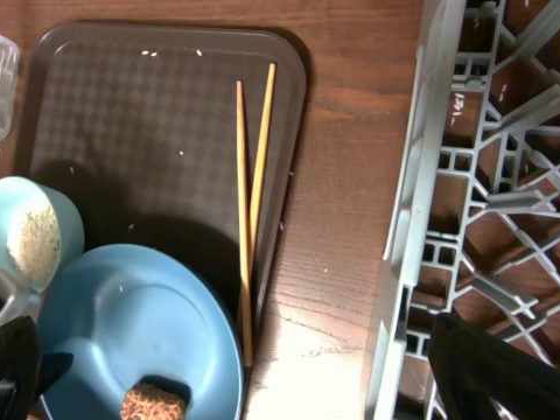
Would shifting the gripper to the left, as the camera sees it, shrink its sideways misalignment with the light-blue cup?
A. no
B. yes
B
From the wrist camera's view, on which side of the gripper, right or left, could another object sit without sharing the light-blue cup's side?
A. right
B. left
A
